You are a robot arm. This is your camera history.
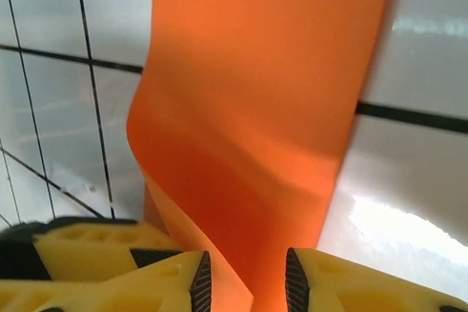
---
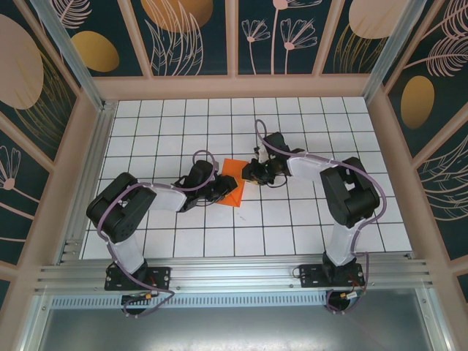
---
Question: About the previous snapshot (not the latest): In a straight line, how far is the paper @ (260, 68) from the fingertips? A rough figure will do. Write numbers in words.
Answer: sixty-two millimetres

